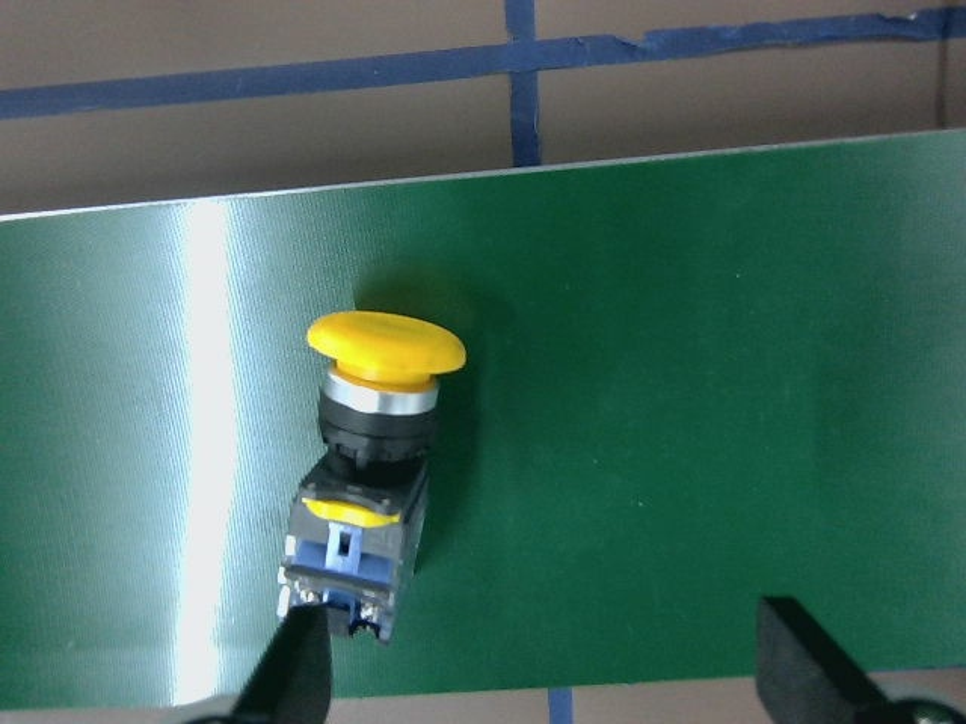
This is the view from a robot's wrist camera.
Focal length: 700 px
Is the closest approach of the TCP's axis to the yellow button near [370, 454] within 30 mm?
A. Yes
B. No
B
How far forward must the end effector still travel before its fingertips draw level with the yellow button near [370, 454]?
0.5 in
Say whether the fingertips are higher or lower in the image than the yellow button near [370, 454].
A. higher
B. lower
B
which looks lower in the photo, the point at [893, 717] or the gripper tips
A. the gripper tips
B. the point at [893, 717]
B
